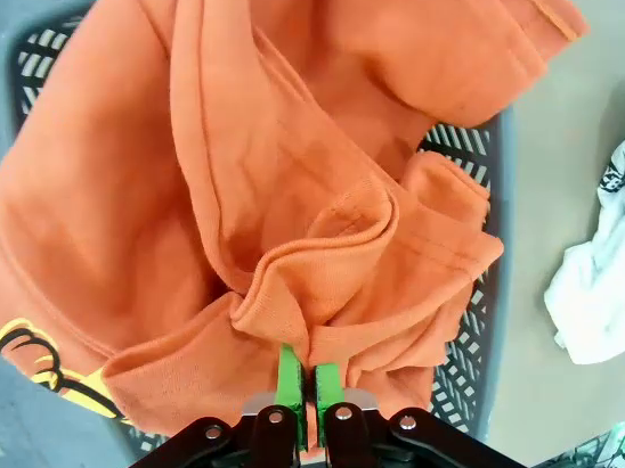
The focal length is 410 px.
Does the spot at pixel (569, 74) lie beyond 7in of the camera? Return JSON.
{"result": true}
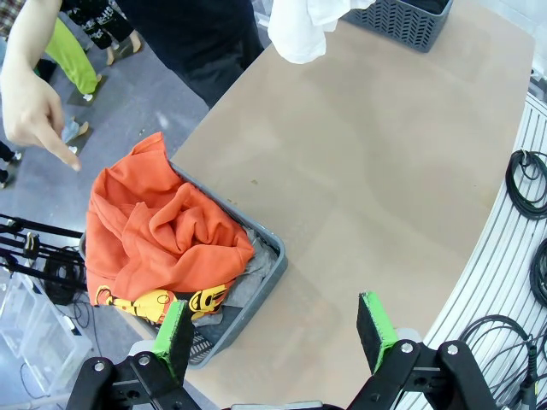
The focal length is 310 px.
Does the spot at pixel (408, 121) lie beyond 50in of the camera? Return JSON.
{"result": false}
